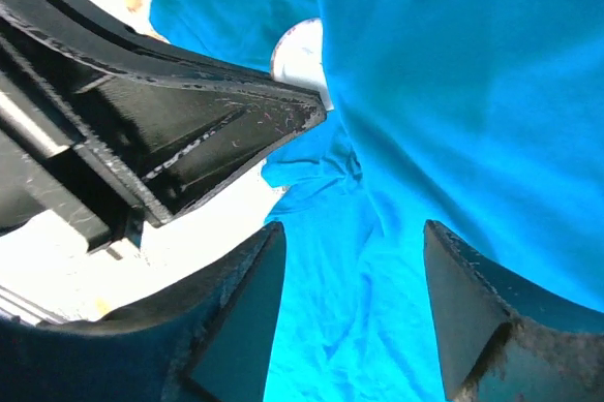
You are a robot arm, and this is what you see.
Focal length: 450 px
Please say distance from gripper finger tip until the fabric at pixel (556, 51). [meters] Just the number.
0.125
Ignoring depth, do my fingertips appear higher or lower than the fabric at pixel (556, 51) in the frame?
lower
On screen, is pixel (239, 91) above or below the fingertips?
above
